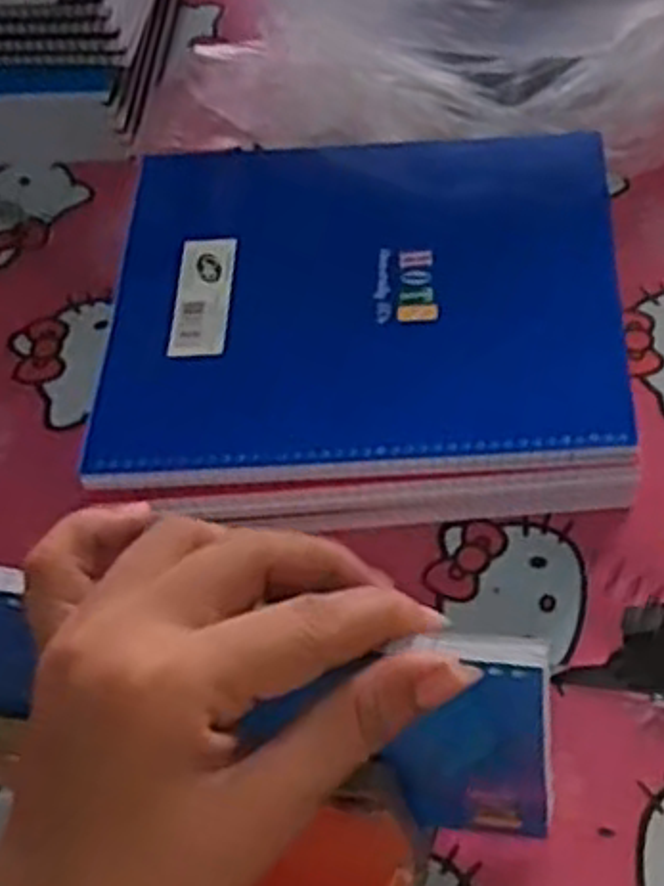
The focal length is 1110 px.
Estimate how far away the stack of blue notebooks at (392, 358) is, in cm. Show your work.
Edge pixels: (85, 430), (637, 430)
Physical span ≈ 27.9 cm
Apparent span = 637 − 85 = 552 px
Depth = focal length × physical span ÷ apparent span = 1110 × 27.9 ÷ 552 = 56.1 cm
